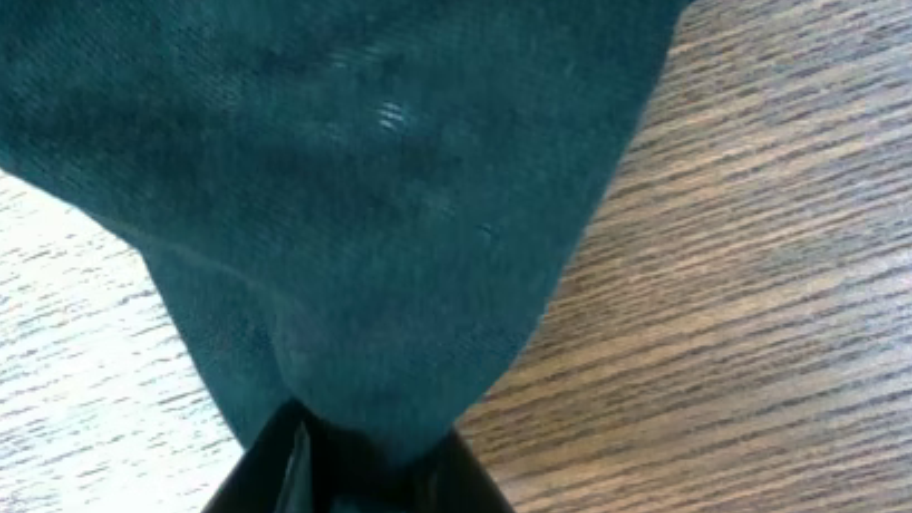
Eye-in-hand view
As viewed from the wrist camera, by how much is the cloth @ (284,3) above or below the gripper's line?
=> In the gripper frame, the vertical correction needed to align with the cloth @ (284,3) is 6 cm up.
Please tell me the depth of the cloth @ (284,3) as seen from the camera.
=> The estimated depth of the cloth @ (284,3) from the camera is 8 cm.
